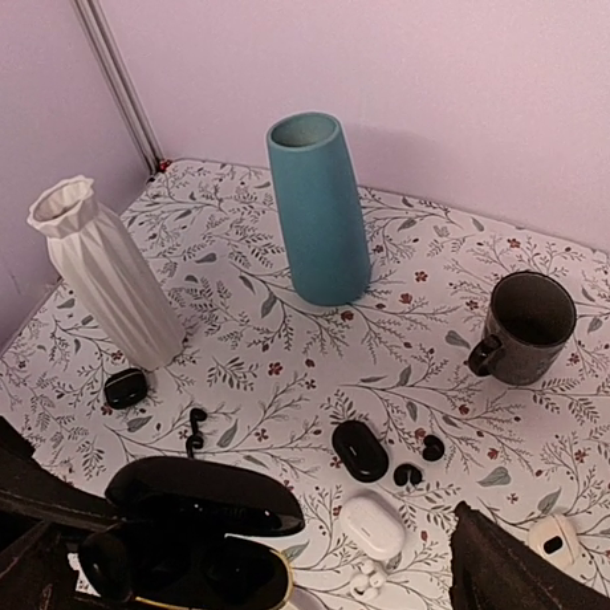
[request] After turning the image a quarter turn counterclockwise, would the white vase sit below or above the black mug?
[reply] below
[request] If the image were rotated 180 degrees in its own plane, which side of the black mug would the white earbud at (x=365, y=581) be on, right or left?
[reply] right
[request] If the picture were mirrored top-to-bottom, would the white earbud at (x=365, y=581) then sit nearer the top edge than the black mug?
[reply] yes
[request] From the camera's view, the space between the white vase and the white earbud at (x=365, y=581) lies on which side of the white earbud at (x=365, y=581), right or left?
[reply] left
